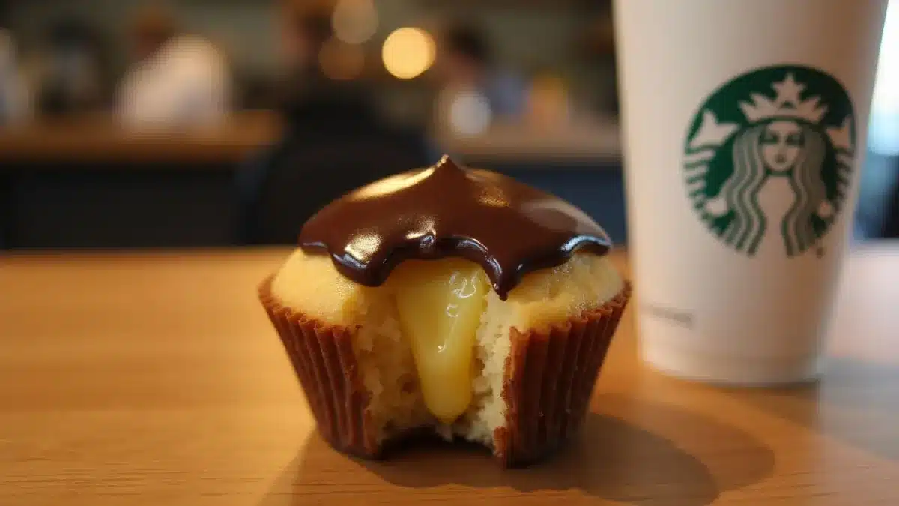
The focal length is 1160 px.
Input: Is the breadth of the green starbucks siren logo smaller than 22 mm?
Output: no
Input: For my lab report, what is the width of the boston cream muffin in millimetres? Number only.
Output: 80
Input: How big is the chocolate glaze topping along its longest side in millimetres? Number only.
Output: 67
